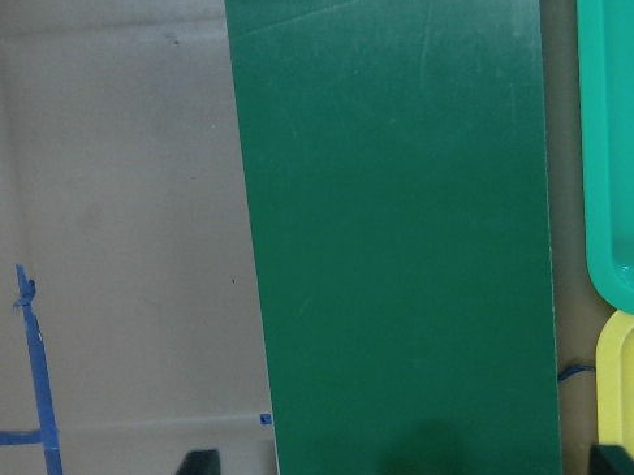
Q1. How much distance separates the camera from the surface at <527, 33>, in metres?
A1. around 0.28 m

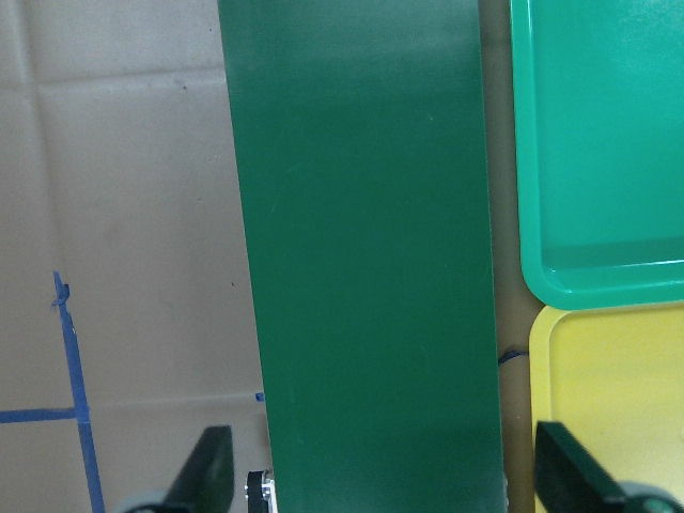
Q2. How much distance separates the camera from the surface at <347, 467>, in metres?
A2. around 0.32 m

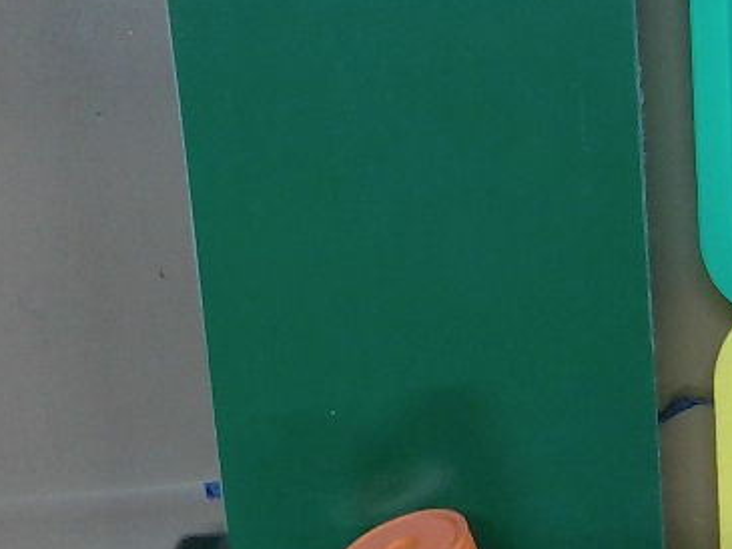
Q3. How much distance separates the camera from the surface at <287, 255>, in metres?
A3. around 0.30 m

